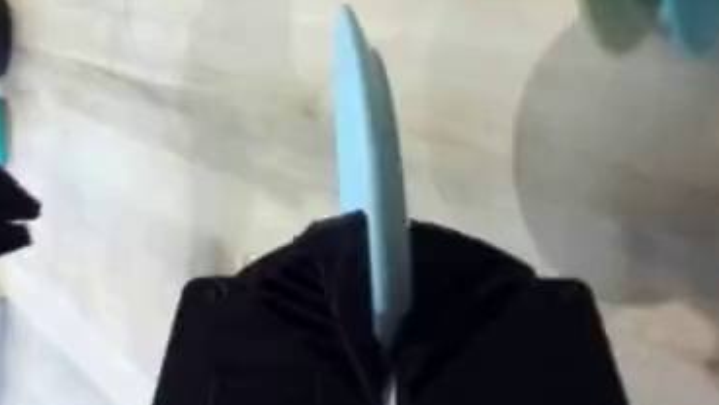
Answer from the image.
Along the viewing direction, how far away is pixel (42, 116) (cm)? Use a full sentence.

In this image, the depth of pixel (42, 116) is roughly 70.4 cm.

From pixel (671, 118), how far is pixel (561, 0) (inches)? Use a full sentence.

A straight line from pixel (671, 118) to pixel (561, 0) would be 2.7 in long.

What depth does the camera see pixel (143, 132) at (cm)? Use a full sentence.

In this image, the depth of pixel (143, 132) is roughly 55.9 cm.

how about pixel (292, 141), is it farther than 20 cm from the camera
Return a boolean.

true

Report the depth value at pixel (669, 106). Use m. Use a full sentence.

Pixel (669, 106) sits 0.265 m from the camera.

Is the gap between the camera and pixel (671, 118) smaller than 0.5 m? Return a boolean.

true

